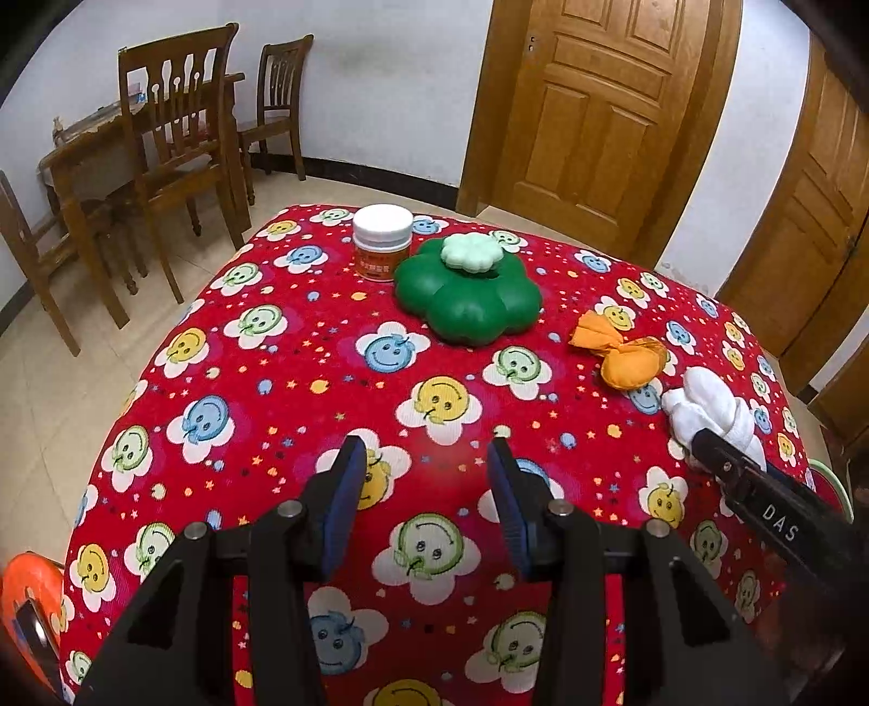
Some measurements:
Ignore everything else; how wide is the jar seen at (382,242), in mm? about 39 millimetres
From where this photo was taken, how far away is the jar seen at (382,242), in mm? about 201 millimetres
